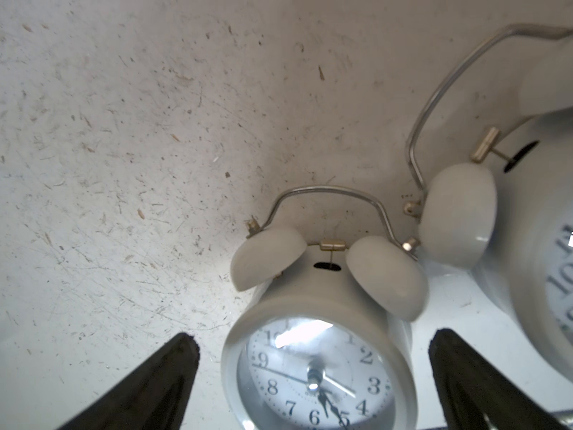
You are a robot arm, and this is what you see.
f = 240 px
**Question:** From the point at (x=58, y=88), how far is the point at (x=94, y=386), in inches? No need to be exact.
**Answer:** My estimate is 9 in.

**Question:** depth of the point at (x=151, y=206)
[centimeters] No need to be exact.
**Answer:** Approximately 16 cm.

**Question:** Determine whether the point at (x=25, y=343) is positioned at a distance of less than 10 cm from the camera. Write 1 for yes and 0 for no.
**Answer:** 0

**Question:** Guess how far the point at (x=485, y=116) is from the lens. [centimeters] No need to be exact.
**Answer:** The point at (x=485, y=116) sits about 9 cm away.

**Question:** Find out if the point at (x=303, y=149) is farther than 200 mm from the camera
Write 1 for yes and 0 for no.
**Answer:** 0

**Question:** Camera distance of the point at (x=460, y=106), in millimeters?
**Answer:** I'd estimate 93 mm.

